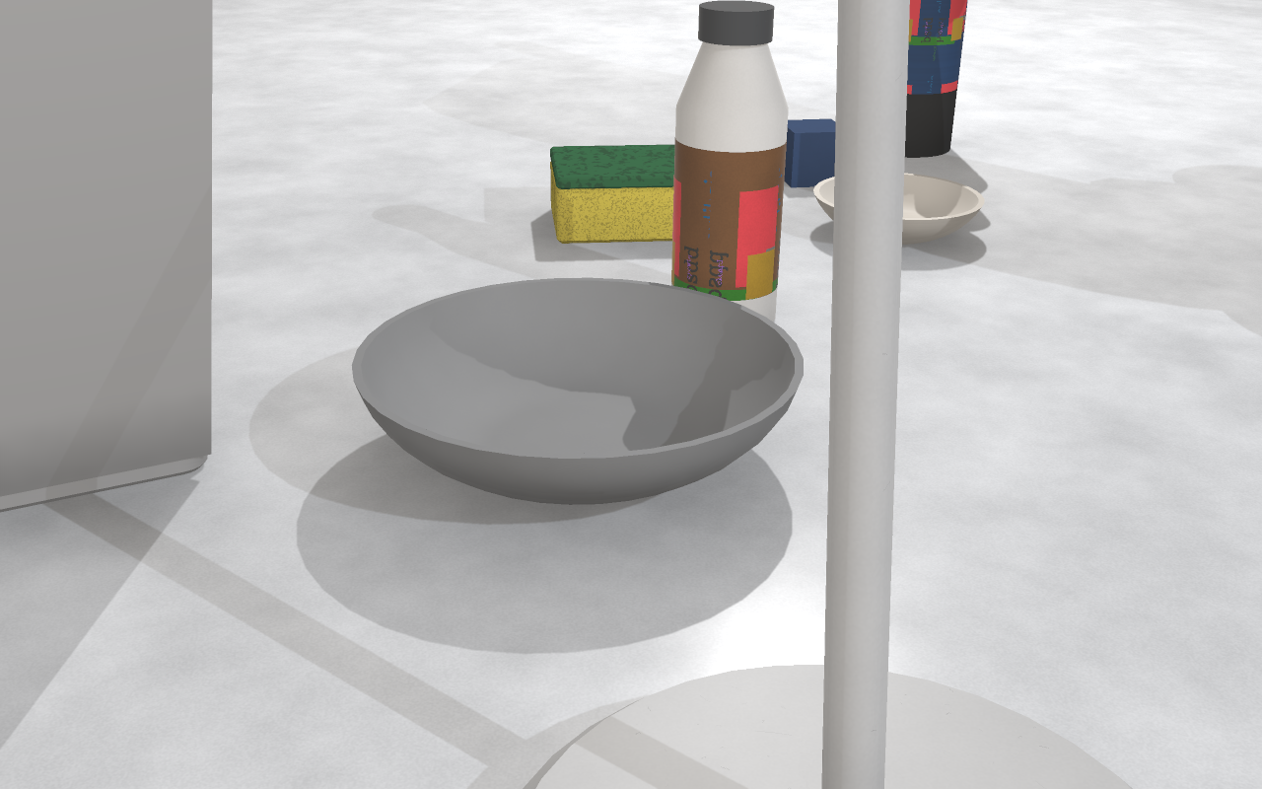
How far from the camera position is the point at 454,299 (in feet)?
1.600

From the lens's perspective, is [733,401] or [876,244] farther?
[733,401]

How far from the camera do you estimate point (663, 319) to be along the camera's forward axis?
50.0 centimetres

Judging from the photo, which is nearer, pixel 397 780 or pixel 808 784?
pixel 808 784

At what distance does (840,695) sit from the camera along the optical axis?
0.800ft

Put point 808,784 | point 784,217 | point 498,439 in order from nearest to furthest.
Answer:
point 808,784, point 498,439, point 784,217

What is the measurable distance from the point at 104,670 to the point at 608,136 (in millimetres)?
591

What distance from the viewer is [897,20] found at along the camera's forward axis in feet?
0.712

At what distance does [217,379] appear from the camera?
19.94 inches

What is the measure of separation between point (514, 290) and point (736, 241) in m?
0.098

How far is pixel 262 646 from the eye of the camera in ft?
1.149

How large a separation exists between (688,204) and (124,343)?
0.246m

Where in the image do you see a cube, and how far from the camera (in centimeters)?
(809, 152), 75.1 centimeters

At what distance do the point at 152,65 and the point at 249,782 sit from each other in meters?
0.166

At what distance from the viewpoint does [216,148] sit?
825 millimetres

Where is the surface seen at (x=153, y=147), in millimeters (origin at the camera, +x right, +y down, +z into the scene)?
(-116, -60, 315)

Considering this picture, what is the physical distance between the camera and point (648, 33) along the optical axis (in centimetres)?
123.0

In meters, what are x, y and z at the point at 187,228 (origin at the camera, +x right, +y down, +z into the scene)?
(-0.117, -0.044, 0.343)
